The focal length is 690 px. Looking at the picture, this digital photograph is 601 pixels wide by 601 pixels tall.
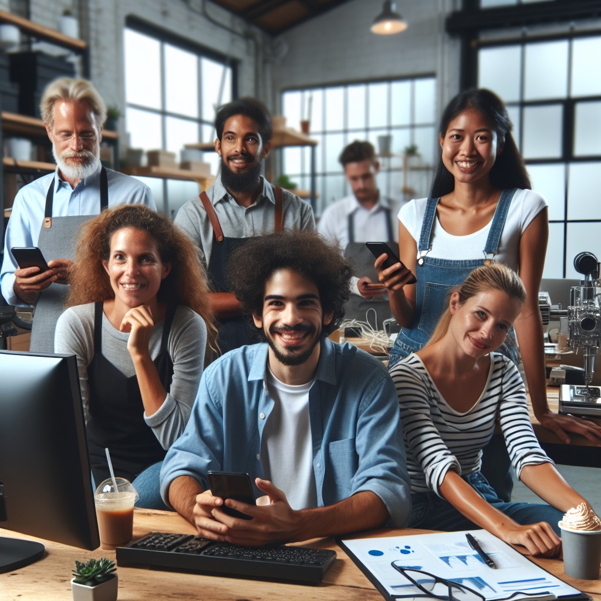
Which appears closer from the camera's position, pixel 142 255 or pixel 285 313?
pixel 285 313

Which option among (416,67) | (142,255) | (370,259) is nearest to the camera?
(142,255)

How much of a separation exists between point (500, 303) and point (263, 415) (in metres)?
0.73

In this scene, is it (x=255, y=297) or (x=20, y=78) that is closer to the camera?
(x=255, y=297)

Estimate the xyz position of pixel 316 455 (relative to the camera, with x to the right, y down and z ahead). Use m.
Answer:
(0.04, 0.36, 1.61)

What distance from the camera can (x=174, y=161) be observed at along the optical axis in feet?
21.0

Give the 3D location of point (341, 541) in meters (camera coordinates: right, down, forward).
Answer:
(0.08, 0.45, 1.29)

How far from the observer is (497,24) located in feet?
25.6

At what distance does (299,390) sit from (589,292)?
3.98 ft

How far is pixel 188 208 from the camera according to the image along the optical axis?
108 inches

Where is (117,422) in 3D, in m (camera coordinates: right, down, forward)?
(-0.54, 0.36, 2.03)

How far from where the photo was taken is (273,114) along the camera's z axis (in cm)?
938

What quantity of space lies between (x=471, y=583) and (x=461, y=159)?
4.60 ft

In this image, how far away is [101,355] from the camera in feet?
6.73

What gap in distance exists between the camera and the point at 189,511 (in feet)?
4.59

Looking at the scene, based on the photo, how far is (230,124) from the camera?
2689 millimetres

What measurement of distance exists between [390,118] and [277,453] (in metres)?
7.67

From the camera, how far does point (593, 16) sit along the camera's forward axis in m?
7.50

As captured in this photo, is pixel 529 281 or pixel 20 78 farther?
pixel 20 78

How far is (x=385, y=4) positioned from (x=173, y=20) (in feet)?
7.51

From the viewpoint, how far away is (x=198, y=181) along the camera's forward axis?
259 inches

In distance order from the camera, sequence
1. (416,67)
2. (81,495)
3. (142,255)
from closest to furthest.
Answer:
1. (81,495)
2. (142,255)
3. (416,67)

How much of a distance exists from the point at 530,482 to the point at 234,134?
1697mm
